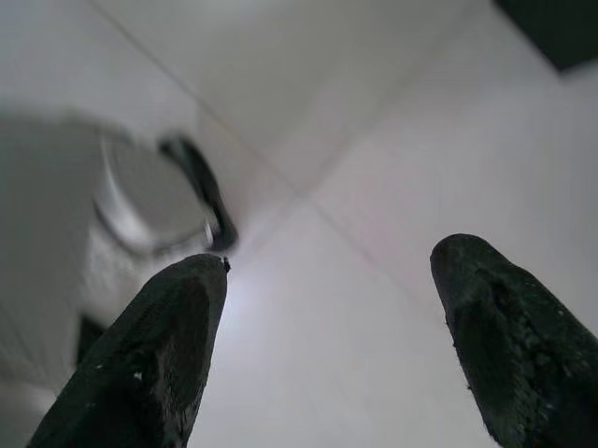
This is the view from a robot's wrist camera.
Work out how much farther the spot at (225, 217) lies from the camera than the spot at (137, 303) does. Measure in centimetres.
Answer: 57.7 cm
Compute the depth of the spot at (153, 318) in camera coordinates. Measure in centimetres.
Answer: 6.8 cm
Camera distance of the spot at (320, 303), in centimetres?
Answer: 69.6 cm
